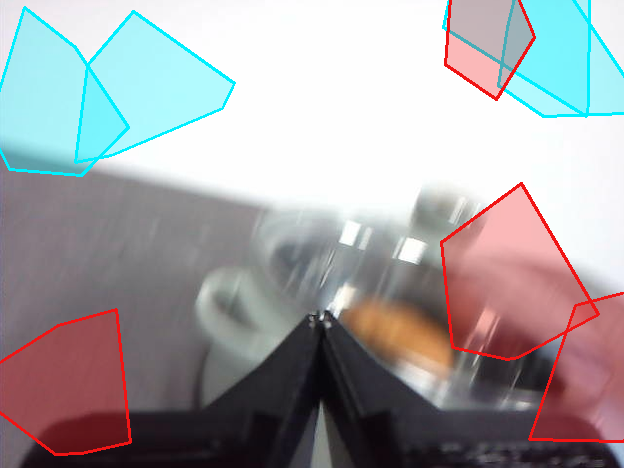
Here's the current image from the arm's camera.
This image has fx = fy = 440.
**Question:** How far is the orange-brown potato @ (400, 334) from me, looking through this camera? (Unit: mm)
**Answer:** Approx. 342 millimetres.

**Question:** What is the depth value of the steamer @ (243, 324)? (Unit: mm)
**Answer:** Approx. 248 millimetres.

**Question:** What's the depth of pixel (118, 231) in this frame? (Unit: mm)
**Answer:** Approx. 550 millimetres.

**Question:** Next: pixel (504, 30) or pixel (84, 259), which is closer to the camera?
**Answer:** Pixel (84, 259).

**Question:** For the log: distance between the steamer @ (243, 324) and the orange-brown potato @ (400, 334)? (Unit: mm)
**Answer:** Approx. 144 millimetres.

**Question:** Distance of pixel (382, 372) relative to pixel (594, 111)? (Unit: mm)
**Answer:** Approx. 960 millimetres.

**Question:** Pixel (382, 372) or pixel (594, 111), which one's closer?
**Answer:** Pixel (382, 372).

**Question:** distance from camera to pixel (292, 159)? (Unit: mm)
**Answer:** Approx. 798 millimetres.

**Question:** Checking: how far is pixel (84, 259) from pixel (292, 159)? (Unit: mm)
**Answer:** Approx. 418 millimetres.

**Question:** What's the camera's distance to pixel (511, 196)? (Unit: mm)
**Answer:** Approx. 913 millimetres.

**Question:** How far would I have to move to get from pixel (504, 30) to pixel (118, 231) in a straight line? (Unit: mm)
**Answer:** Approx. 690 millimetres.

